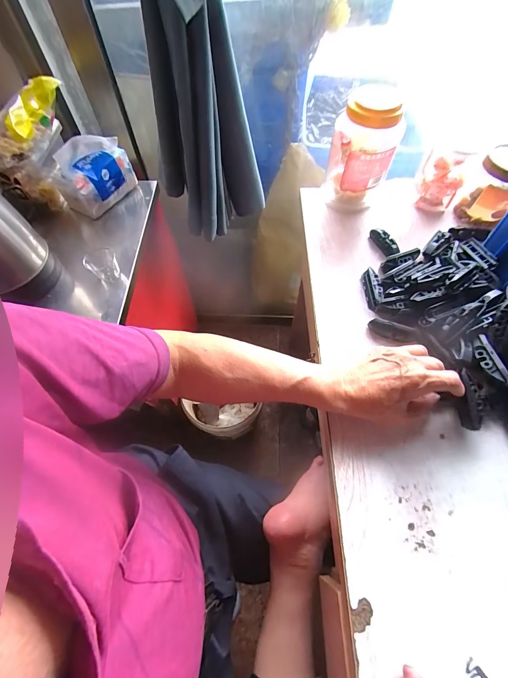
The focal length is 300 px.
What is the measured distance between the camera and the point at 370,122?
46.7 cm

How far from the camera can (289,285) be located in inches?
47.19

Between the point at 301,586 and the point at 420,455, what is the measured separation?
0.882ft

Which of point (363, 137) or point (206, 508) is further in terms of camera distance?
point (363, 137)

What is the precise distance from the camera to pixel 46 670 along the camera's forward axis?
6.91 inches

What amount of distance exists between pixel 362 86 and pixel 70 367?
1459 millimetres

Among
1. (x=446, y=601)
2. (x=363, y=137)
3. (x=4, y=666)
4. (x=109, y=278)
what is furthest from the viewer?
(x=109, y=278)

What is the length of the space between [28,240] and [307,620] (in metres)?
0.75

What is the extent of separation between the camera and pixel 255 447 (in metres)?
1.13

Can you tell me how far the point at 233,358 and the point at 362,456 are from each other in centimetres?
19.5

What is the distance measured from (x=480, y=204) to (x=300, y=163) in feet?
1.73

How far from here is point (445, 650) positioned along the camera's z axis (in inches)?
10.59

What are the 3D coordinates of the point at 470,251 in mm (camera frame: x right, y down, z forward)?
(356, -144, 493)

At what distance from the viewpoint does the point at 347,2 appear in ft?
2.05

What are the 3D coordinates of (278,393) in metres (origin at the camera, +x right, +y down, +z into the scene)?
(0.030, 0.066, 0.366)

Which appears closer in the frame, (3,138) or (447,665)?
(447,665)

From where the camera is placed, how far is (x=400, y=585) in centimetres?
29.7

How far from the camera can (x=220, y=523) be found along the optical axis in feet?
1.42

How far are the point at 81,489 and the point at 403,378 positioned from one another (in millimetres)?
319

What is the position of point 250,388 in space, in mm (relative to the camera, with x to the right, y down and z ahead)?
(-4, 61, 367)

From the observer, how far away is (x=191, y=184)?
89.0 cm

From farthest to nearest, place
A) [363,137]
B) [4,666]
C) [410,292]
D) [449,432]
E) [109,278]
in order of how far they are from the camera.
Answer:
[109,278] > [363,137] > [410,292] > [449,432] > [4,666]
